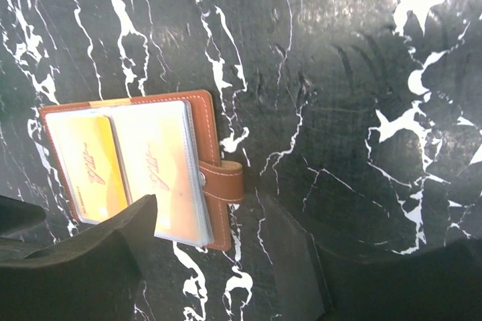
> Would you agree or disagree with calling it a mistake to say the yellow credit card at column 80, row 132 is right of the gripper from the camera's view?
agree
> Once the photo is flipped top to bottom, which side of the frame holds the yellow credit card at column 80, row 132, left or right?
left
